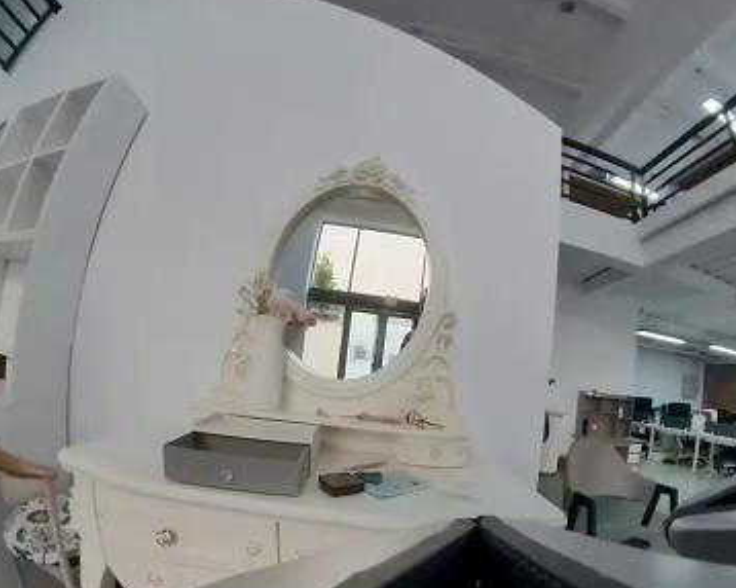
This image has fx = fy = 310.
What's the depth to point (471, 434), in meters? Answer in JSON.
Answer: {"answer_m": 0.781}
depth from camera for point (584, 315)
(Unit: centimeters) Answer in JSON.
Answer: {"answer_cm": 349.2}
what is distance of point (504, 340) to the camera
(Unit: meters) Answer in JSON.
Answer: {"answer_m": 0.852}
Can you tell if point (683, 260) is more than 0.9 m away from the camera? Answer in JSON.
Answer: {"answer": true}
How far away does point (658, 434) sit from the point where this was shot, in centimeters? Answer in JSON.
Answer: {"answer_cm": 346.2}
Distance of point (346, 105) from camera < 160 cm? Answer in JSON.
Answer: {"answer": true}
